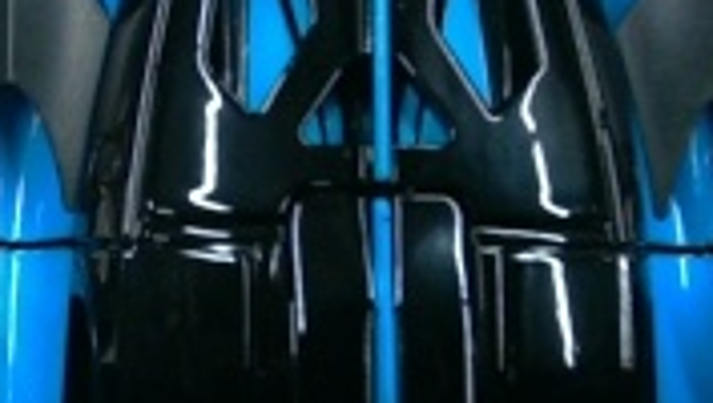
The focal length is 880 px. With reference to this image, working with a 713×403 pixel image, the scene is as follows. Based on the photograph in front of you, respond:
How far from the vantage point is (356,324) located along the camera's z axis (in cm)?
7.2

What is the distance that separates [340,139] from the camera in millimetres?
74

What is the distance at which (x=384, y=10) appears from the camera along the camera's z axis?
73mm

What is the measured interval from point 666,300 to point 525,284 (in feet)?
0.038

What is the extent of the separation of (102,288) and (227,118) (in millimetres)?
17

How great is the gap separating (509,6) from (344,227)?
0.075ft

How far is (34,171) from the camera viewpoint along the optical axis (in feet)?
0.227

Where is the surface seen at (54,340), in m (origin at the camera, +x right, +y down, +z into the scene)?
(-0.024, 0.011, 0.069)

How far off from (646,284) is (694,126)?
1.3 cm

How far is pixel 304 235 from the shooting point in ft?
0.238

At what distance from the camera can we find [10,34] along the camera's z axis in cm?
6.8

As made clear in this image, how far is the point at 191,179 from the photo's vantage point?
72mm

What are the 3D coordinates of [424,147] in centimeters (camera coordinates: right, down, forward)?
(0.5, -0.5, 7.4)

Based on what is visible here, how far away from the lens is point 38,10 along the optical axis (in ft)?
0.222

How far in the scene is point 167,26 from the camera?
0.071 m

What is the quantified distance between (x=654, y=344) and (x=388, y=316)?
0.072 ft

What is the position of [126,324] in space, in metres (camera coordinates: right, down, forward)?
(-0.019, 0.010, 0.071)
